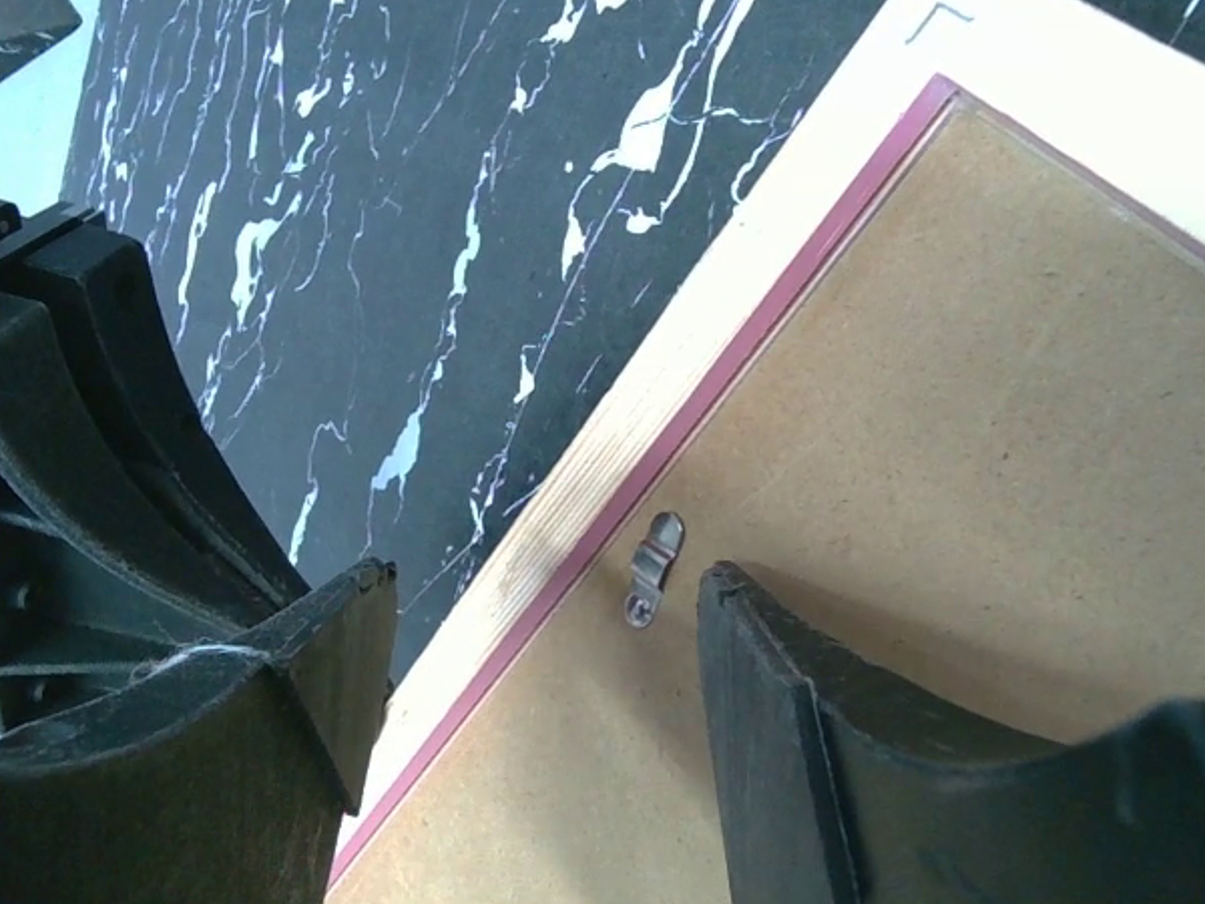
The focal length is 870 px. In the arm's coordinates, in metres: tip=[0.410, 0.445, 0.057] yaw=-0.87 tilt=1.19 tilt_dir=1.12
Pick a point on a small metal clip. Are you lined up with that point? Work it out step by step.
Small metal clip: at (657, 551)
Where the gripper would land if lowered straight down: (639, 579)
Offset right in the picture ≈ 0.005 m
Offset up in the picture ≈ 0.005 m
Picture right, in the arm's axes = (cos(yaw), sin(yaw)) = (cos(-0.87), sin(-0.87)) = (0.645, -0.764)
Picture up, in the arm's axes = (-sin(yaw), cos(yaw)) = (0.764, 0.645)
Move = offset right × picture right + offset up × picture up = 0.005 × (0.645, -0.764) + 0.005 × (0.764, 0.645) = (0.007, -0.001) m
Target = tip + move = (0.410, 0.445) + (0.007, -0.001) = (0.417, 0.444) m
Distance to move = √(0.007² + (-0.001)²) = 0.007 m
Lined up (within 0.02 m)? 0.007 < 0.02, so yes
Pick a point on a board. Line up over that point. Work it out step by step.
Board: at (1031, 461)
Where the gripper would land if lowered straight down: (639, 579)
Offset right in the picture ≈ 0.071 m
Offset up in the picture ≈ 0.015 m
Picture right, in the arm's axes = (cos(yaw), sin(yaw)) = (cos(-0.87), sin(-0.87)) = (0.645, -0.764)
Picture up, in the arm's axes = (-sin(yaw), cos(yaw)) = (0.764, 0.645)
Move = offset right × picture right + offset up × picture up = 0.071 × (0.645, -0.764) + 0.015 × (0.764, 0.645) = (0.057, -0.045) m
Target = tip + move = (0.410, 0.445) + (0.057, -0.045) = (0.467, 0.400) m
Distance to move = √(0.057² + (-0.045)²) = 0.073 m
Lined up before moving (within 0.02 m)? 0.073 ≥ 0.02, so no
